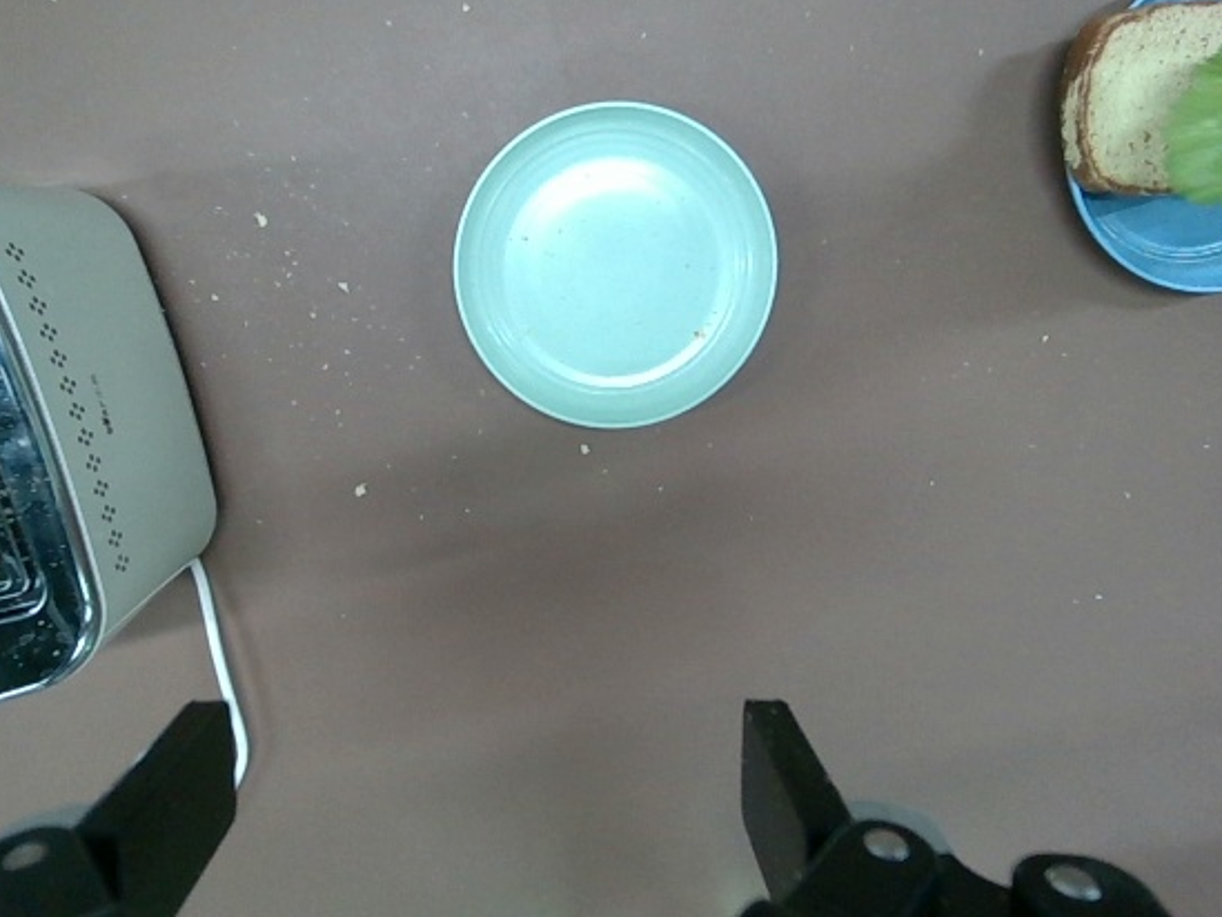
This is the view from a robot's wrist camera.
Tell me the width of the pale green plate in the real world. (in cm)
approx. 20.1 cm

Between the toaster near [70, 428] and the pale green plate near [615, 261], how far is it? (in cm)
approx. 32.0 cm

